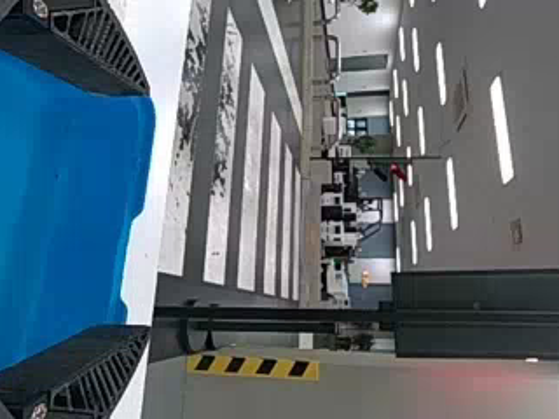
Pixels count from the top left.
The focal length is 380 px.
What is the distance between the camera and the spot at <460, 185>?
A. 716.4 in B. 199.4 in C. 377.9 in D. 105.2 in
B.
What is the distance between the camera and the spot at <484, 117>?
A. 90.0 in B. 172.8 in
B.
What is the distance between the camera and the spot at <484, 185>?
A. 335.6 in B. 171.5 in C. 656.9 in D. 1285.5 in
B.
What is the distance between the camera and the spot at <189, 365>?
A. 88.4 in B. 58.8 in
A.
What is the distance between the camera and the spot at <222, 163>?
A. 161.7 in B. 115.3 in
B.
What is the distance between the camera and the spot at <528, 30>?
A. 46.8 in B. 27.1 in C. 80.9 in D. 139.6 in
D.
